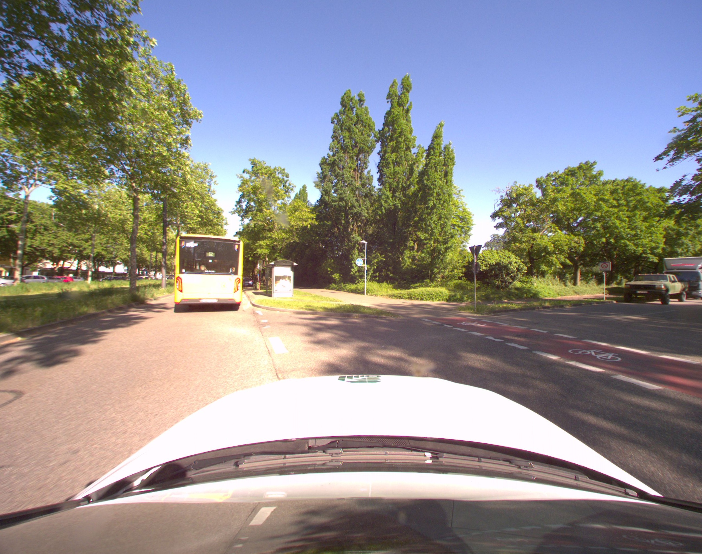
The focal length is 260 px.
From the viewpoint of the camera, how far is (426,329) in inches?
307

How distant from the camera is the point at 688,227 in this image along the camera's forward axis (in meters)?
25.5

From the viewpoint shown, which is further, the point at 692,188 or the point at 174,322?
the point at 692,188

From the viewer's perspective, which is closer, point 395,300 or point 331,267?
point 395,300

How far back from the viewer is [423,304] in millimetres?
15559

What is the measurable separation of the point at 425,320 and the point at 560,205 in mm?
19593

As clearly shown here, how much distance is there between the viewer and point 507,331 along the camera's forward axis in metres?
7.68

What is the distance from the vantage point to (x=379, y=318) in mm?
10231

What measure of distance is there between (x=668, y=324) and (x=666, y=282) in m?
12.7

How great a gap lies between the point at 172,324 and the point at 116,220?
4026 cm

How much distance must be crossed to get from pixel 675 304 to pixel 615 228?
735cm

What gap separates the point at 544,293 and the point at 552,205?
23.9 feet

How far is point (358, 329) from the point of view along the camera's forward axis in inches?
306

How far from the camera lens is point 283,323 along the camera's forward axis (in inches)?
348

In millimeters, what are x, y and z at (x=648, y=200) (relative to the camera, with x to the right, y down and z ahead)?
(24457, -6210, 21955)

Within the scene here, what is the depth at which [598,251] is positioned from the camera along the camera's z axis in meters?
31.4

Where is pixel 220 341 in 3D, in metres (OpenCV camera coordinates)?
(-3.18, 1.54, 6.18)

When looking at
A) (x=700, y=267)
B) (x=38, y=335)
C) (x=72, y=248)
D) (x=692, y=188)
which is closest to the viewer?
(x=38, y=335)

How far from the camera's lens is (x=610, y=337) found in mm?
7189

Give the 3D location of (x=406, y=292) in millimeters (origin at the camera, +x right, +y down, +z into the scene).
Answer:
(3657, 1229, 19011)

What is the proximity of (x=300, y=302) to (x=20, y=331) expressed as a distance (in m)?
9.87

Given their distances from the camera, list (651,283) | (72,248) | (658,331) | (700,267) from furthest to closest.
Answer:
1. (72,248)
2. (700,267)
3. (651,283)
4. (658,331)

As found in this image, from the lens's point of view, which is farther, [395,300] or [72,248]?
[72,248]
